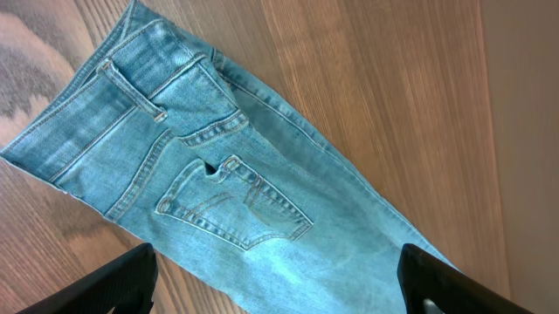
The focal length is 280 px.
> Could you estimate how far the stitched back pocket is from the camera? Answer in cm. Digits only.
30.7
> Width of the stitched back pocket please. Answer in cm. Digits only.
8.7
